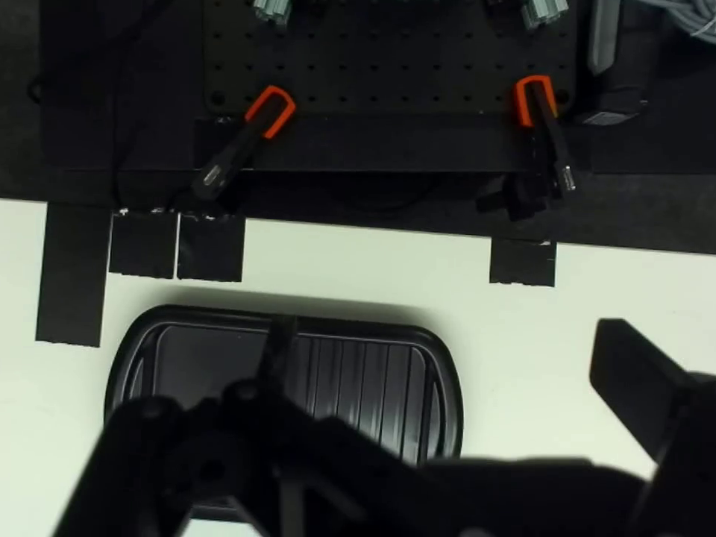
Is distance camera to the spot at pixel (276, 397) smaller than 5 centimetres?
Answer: Nope.
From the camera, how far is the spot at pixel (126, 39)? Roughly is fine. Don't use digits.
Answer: Forty-one centimetres.
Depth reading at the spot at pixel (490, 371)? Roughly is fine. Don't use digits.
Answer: Forty-three centimetres.
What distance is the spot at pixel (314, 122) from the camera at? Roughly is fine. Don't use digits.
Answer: Forty-one centimetres.
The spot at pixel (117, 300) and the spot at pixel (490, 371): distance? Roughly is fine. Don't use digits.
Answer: Twenty-nine centimetres.
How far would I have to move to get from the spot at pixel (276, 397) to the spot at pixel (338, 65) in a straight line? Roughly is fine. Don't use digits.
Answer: Thirty-four centimetres.
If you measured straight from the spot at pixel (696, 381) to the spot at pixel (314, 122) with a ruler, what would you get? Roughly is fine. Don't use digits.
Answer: Thirty-three centimetres.
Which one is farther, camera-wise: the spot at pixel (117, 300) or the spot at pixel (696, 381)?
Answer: The spot at pixel (117, 300).
